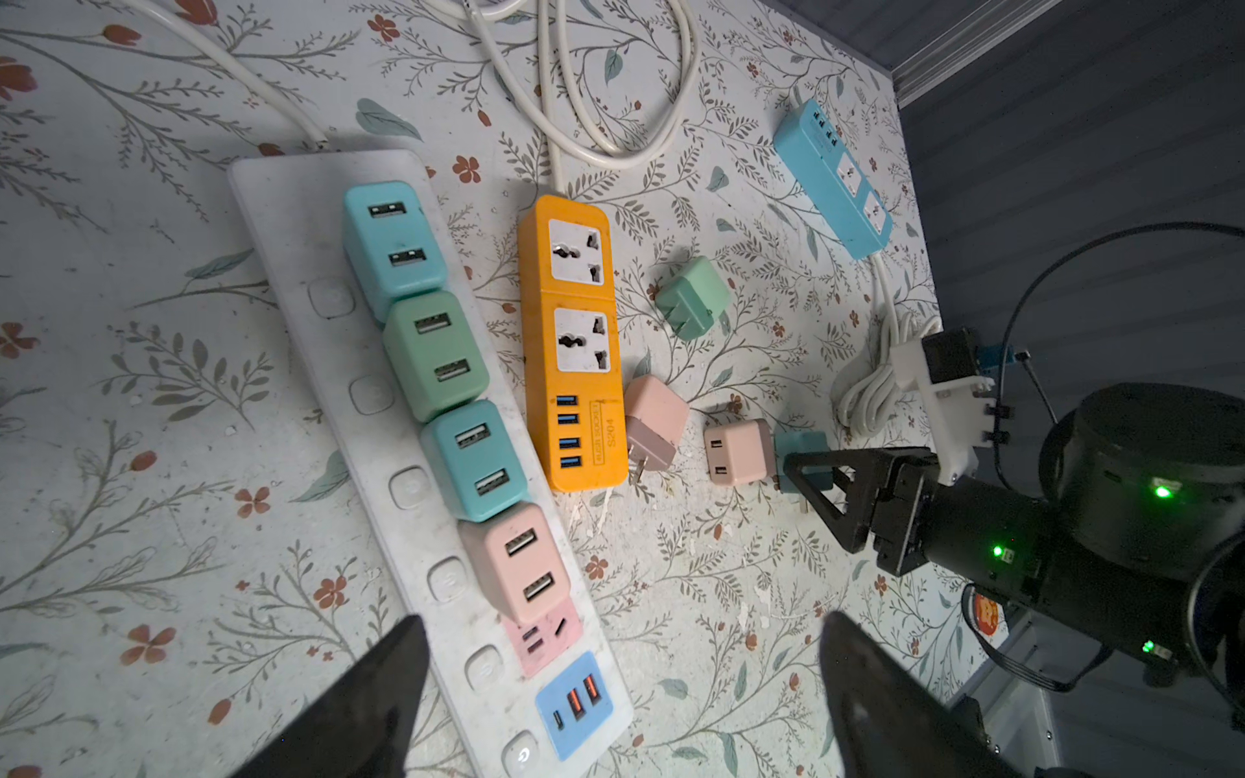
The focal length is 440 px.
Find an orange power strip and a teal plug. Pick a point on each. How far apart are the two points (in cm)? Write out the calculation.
Orange power strip: pixel (577, 428), depth ≈ 24.0 cm
Teal plug: pixel (694, 298), depth ≈ 30.6 cm
Offset in the image plane ≈ 10.9 cm
Depth offset = 30.6 - 24.0 = 6.6 cm
Total distance = sqrt(offset in the image plane^2 + depth offset^2) = sqrt(10.9^2 + 6.6^2) = 12.7 cm
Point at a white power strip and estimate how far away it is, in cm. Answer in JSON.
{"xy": [287, 190], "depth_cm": 18.3}
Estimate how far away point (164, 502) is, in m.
0.172
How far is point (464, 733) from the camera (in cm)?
18.9
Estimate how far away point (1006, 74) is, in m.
0.574
